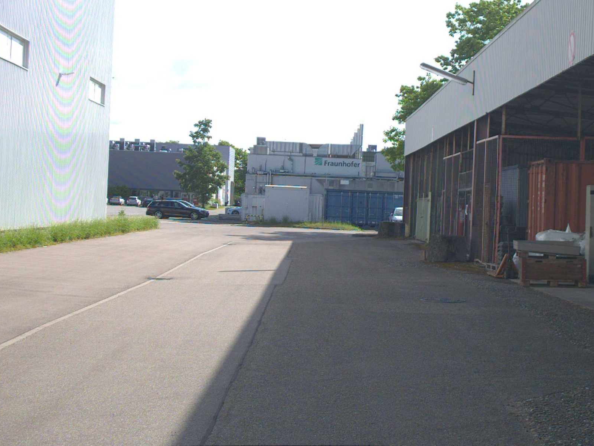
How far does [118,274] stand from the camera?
26247 millimetres

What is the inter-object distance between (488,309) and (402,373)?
7657mm

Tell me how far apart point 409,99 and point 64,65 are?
1125 inches

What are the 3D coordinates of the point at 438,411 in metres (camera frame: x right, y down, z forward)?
(1.05, 1.39, 9.48)

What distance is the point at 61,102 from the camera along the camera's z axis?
4744cm

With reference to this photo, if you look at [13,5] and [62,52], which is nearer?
[13,5]

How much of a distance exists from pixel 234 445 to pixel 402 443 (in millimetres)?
1091

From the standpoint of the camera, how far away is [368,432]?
8628mm

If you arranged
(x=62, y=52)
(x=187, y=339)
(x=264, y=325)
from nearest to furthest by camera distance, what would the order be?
(x=187, y=339) → (x=264, y=325) → (x=62, y=52)

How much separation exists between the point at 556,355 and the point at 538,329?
9.42ft

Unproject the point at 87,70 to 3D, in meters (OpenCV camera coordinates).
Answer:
(-8.63, -6.23, 52.20)

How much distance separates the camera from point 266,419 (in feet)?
29.9

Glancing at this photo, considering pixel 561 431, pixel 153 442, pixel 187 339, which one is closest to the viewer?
pixel 153 442

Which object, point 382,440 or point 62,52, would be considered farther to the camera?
point 62,52

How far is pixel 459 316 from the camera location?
17.6m

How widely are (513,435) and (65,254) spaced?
23.9 m

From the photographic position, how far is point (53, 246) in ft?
115

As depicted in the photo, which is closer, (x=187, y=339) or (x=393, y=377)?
(x=393, y=377)

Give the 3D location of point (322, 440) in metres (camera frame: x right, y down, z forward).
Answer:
(0.16, 1.41, 8.28)

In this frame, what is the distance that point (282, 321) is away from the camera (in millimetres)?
16386

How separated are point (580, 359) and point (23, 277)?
503 inches

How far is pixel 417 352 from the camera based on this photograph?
13.3 meters

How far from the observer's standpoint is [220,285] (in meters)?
23.5
